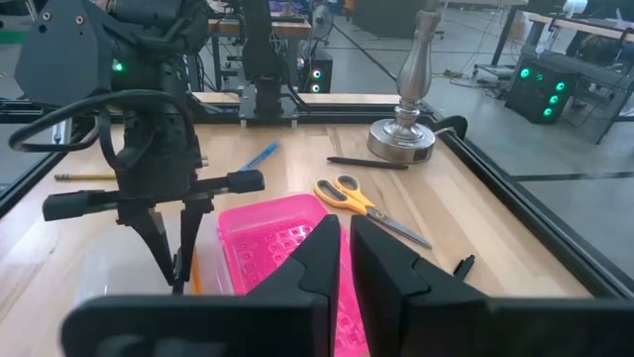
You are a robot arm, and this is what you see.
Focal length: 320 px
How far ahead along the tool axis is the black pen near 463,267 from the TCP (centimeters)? Approx. 22.6 cm.
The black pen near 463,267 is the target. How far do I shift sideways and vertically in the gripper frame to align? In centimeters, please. You'd move 16.5 cm right and 18.0 cm down.
